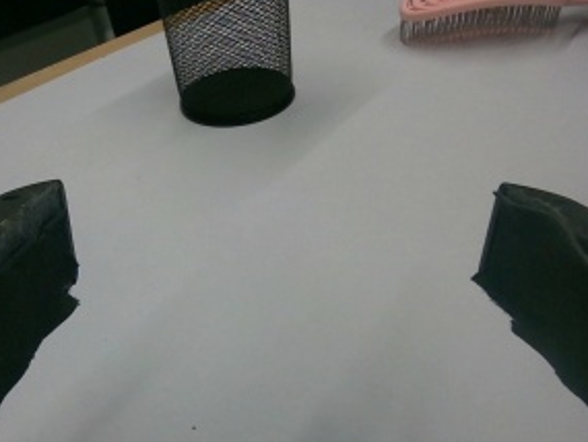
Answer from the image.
> What distance is the spot at pixel (x=362, y=440) from the camera at (millimetres)?
139 millimetres.
> What distance is the spot at pixel (x=434, y=350) from the camera at (millimetres)?
163 millimetres.
> What distance is the spot at pixel (x=386, y=124) from the camera at (millimetres)?
285 millimetres.
> What distance is the spot at pixel (x=141, y=79) from the camera at (millimetres)?
372 millimetres.
> What distance is the spot at pixel (x=124, y=77) from the camera at (millimetres)?
377 millimetres.
> What distance is the spot at pixel (x=401, y=397) from the camera at (millimetres)?
150 millimetres.
